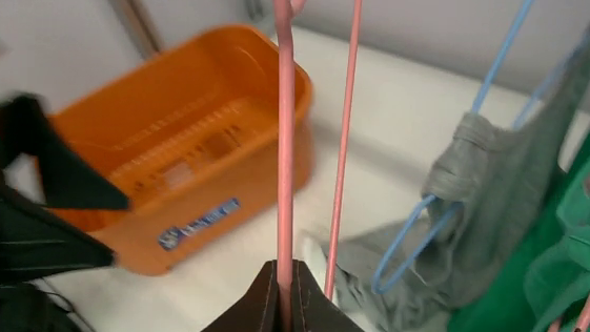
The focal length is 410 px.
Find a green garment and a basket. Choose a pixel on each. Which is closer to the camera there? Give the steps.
Green garment: at (568, 257), depth: about 19.4 cm
Basket: at (180, 133), depth: about 74.3 cm
Comparison: 19.4 < 74.3
Closer to the camera: green garment
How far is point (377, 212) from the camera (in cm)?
61.3
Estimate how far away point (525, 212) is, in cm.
41.3
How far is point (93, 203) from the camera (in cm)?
37.0
